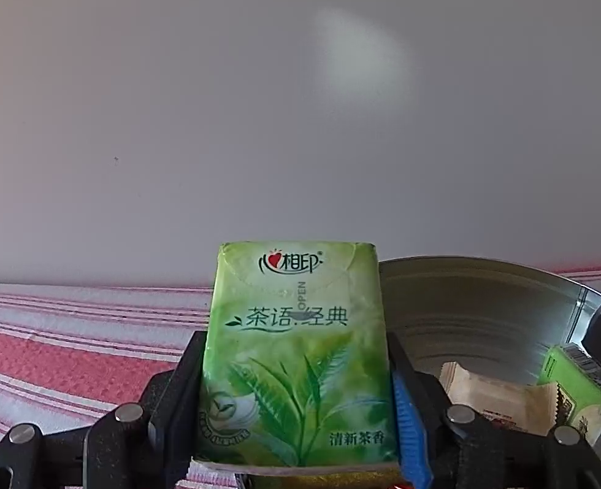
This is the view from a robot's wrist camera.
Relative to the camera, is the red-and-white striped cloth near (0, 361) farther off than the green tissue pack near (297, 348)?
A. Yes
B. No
A. Yes
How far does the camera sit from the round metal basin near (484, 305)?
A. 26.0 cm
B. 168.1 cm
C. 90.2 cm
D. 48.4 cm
A. 26.0 cm
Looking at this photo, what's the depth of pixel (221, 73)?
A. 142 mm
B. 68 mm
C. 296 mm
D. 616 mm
C. 296 mm
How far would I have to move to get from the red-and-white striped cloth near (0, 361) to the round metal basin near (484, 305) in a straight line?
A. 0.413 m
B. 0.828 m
A. 0.413 m
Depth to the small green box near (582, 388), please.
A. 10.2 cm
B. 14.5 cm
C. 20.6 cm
B. 14.5 cm
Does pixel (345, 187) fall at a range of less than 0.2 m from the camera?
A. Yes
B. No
B. No
